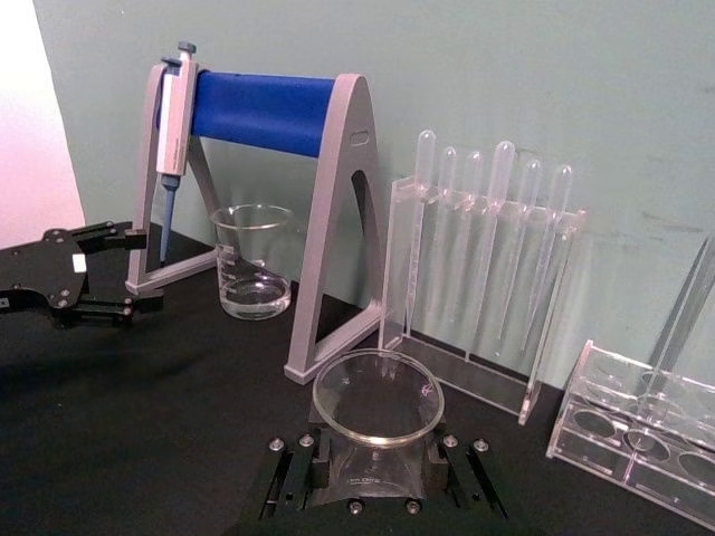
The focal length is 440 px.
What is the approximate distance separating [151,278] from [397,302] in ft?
1.09

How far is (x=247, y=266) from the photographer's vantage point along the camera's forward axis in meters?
0.49

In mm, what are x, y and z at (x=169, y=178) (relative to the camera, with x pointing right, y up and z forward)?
(-200, 97, 472)

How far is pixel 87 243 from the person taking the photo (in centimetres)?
36.8

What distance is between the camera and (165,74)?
0.46 metres

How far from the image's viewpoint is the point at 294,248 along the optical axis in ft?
1.97

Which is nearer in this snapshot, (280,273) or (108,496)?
(108,496)

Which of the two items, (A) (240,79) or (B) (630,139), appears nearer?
(B) (630,139)

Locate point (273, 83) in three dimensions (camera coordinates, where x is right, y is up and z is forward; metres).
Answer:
(-0.077, 0.174, 0.411)

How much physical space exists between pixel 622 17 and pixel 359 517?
0.37 m

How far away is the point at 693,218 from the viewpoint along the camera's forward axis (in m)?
0.32

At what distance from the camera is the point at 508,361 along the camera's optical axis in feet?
1.48

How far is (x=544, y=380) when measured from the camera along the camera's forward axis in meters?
0.43

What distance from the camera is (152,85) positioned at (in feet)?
1.63

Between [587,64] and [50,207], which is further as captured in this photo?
[50,207]

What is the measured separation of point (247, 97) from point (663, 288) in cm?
40.5

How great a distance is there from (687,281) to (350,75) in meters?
0.31

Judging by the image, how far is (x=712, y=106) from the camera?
296mm

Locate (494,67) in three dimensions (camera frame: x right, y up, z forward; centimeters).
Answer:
(11.9, 17.2, 37.3)

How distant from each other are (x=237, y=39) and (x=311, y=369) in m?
0.41

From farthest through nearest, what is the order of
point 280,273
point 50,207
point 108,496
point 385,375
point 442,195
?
point 50,207 → point 280,273 → point 442,195 → point 108,496 → point 385,375

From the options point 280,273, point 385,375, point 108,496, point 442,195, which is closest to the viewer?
point 385,375

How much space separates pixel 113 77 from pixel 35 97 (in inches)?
9.83
